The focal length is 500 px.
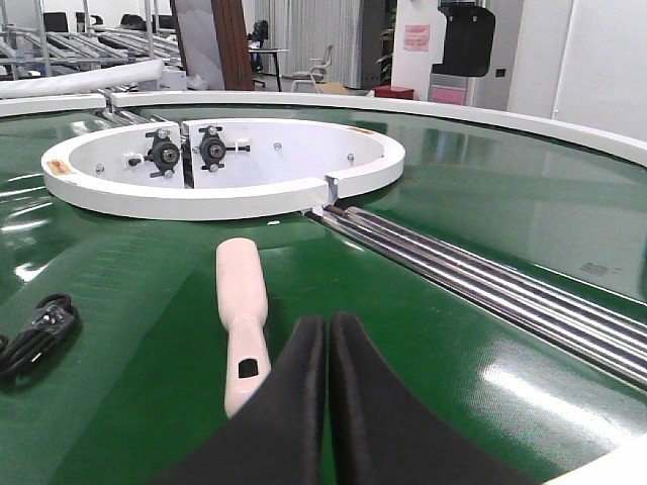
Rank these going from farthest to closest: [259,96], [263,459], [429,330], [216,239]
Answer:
[259,96] → [216,239] → [429,330] → [263,459]

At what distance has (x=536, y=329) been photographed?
0.455 meters

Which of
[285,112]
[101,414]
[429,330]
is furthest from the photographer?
[285,112]

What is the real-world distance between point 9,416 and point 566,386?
0.397m

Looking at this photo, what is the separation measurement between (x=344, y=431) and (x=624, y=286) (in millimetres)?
558

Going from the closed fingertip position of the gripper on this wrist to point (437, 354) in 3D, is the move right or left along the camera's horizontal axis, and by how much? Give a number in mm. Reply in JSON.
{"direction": "right", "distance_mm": 92}

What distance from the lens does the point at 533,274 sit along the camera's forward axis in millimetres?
565

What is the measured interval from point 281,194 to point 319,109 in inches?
40.41

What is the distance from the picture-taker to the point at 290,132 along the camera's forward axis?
3.906 ft

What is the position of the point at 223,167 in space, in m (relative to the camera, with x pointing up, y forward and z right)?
(0.142, 1.193, -0.242)

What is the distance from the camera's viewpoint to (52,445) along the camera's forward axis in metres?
0.318

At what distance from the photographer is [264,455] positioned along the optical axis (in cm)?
6.4

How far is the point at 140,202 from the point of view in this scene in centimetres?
65.9

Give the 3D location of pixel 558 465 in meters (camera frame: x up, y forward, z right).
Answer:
(-0.148, 0.313, 0.144)

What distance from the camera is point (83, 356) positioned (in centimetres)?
40.4

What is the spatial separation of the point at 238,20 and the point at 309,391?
2148mm

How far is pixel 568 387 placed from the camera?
382 mm

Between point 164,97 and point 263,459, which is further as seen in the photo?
point 164,97

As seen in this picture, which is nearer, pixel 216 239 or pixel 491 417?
pixel 491 417

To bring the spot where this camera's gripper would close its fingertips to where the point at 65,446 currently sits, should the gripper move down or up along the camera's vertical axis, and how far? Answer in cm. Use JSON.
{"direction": "down", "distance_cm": 10.9}

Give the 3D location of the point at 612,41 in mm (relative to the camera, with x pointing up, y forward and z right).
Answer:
(1121, 3054, 1729)

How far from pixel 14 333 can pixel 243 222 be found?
30.5 cm

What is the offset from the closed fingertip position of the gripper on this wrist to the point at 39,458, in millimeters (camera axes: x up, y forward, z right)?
(-112, 188, -175)

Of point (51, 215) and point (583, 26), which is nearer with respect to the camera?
point (51, 215)

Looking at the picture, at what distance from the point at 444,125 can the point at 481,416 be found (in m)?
1.174

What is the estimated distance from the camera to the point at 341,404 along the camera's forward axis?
91 millimetres

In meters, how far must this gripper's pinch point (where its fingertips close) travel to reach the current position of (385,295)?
0.390
